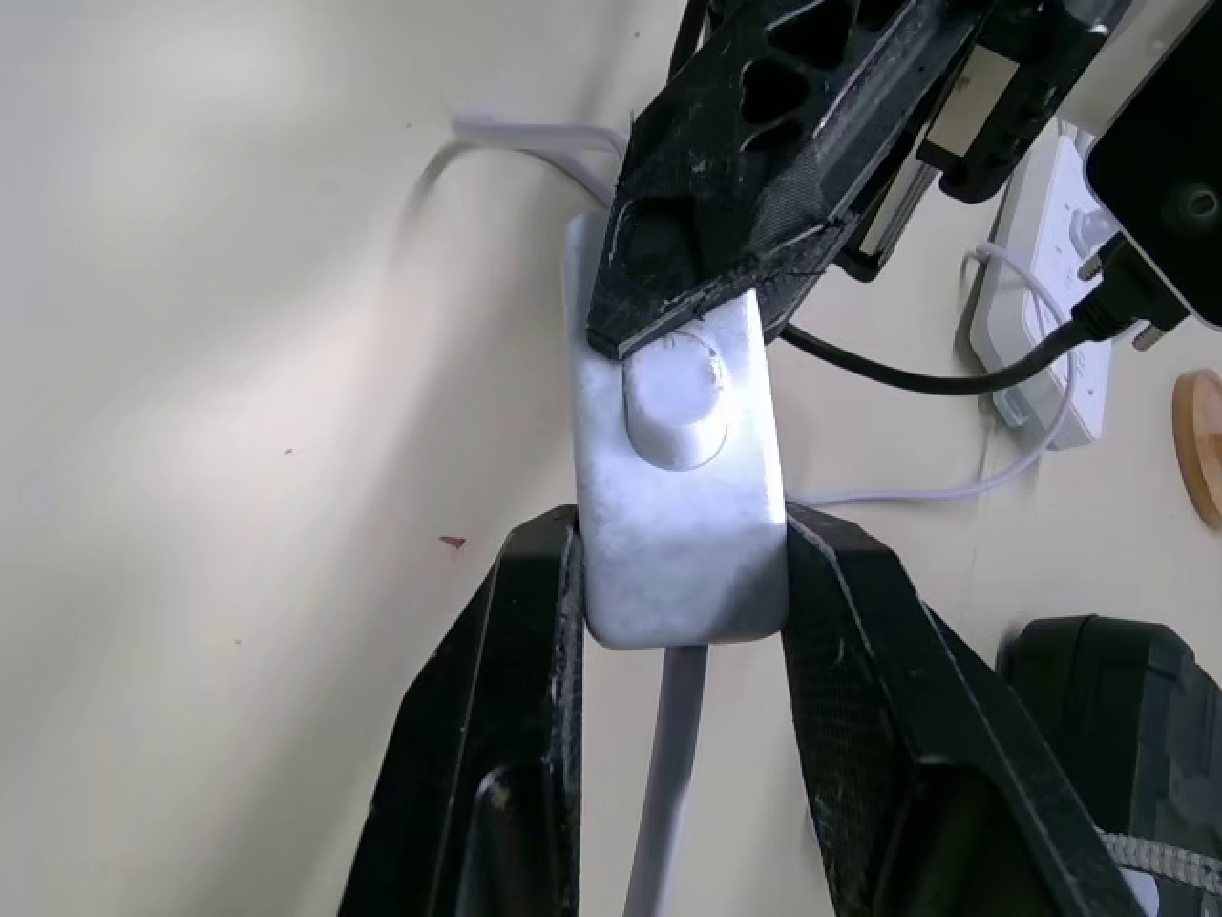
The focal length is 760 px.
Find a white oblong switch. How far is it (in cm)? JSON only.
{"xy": [678, 461], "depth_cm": 8.7}
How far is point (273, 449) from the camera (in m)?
0.171
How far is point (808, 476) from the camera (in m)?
0.279
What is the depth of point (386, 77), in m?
0.201
